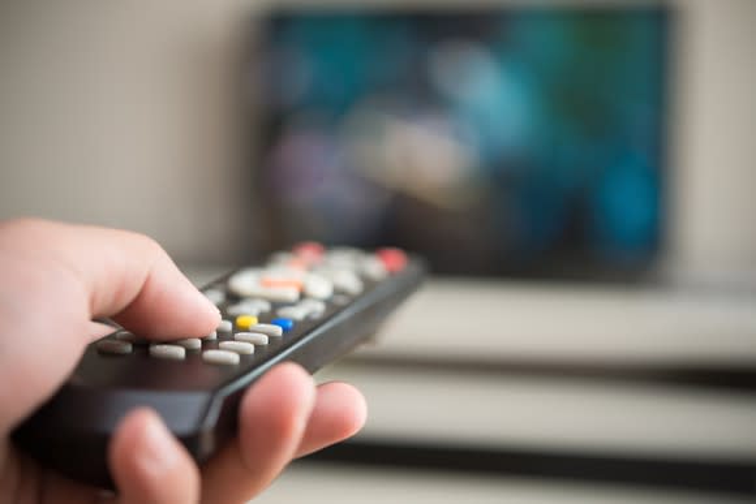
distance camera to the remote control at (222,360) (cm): 30
